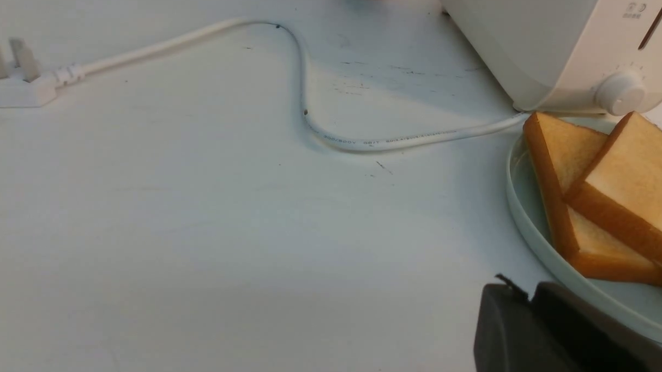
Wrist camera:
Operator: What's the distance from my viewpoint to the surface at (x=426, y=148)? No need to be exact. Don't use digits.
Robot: Thirty-three centimetres
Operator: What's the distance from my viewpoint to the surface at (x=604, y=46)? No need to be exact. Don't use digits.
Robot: Thirty-three centimetres
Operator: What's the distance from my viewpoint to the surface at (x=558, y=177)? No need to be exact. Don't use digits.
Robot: Twenty-nine centimetres
